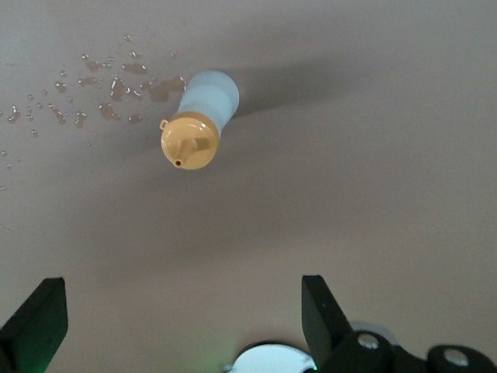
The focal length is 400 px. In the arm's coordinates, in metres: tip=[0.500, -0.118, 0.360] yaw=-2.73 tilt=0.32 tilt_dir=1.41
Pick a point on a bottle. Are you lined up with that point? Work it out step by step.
Bottle: pixel (210, 98)
Going straight down, the gripper lands at: (251, 74)
Gap right in the picture ≈ -0.037 m
Gap up in the picture ≈ -0.007 m
Picture right, in the arm's axes = (cos(yaw), sin(yaw)) = (cos(-2.73), sin(-2.73)) = (-0.916, -0.400)
Picture up, in the arm's axes = (-sin(yaw), cos(yaw)) = (0.400, -0.916)
Move = gap right × picture right + gap up × picture up = -0.037 × (-0.916, -0.400) + (-0.007) × (0.400, -0.916) = (0.031, 0.021) m
Goal = tip + move = (0.500, -0.118) + (0.031, 0.021) = (0.531, -0.097) m
Length of the move = √(0.031² + 0.021²) = 0.037 m
Lined up (within 0.02 m)? 0.037 ≥ 0.02, so no
